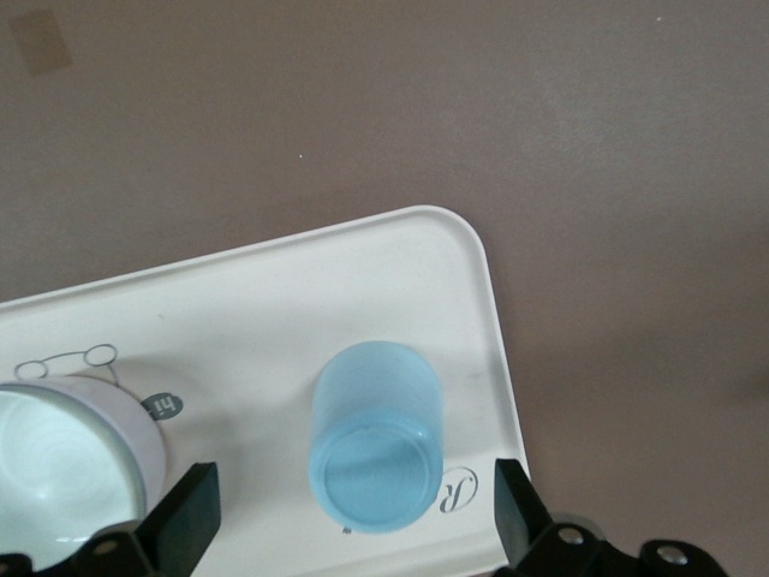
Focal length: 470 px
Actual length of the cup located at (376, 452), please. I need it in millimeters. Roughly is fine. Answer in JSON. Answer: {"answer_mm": 98}
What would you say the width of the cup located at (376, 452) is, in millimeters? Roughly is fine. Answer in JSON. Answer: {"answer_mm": 56}
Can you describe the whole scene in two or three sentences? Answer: A white tray with rounded corners lies on a plain brownish surface, holding a light blue cup and a white round container that is partly out of view. The tray has small dark printed designs on it. Two black gripper fingers reach in from the bottom of the photo.
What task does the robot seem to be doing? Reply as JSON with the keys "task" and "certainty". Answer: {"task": "reaching to pick up a cup", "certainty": "likely, but not confirmed by a single photo"}
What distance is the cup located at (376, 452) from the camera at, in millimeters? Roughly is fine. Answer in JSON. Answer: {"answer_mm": 189}
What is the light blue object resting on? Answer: The light blue object is resting on a white tray.
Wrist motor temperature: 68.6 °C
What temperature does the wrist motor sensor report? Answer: The wrist motor sensor reports 68.6 °C.
